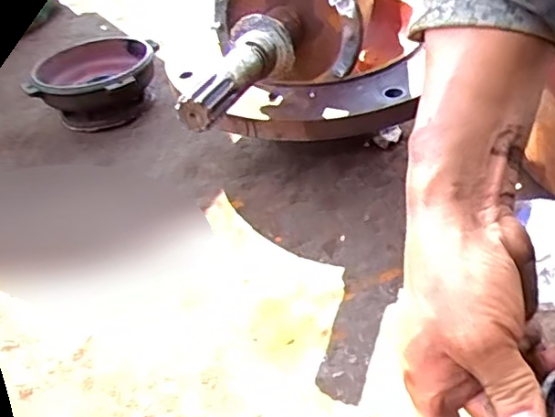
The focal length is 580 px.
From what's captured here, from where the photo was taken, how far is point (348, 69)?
23.42 inches

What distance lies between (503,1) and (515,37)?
2.1cm

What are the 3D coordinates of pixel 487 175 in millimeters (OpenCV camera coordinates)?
(117, -19, 320)

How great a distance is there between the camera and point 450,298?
29.0cm

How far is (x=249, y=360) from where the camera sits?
1.644 feet

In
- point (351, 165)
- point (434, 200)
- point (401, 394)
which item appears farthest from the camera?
point (351, 165)

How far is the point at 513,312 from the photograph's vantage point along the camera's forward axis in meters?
0.28

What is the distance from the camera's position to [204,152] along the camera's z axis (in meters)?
0.77

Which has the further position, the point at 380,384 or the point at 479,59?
the point at 380,384

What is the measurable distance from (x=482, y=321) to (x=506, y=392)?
4.2 cm

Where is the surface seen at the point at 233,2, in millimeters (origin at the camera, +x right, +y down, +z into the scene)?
(-47, -219, 613)

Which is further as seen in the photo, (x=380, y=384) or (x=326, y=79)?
(x=326, y=79)

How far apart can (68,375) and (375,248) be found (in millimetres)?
315

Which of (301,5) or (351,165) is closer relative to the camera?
(301,5)

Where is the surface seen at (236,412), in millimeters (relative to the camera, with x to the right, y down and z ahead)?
(-33, 166, 468)

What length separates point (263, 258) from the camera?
1.936ft

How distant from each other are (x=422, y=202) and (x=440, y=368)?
0.09 m

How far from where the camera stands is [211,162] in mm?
752

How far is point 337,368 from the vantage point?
0.48 metres

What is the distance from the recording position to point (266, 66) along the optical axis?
0.55 m

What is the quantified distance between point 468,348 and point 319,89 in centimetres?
36.9

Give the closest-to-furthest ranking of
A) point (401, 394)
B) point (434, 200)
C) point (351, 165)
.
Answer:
point (434, 200)
point (401, 394)
point (351, 165)

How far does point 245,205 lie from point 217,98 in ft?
0.69
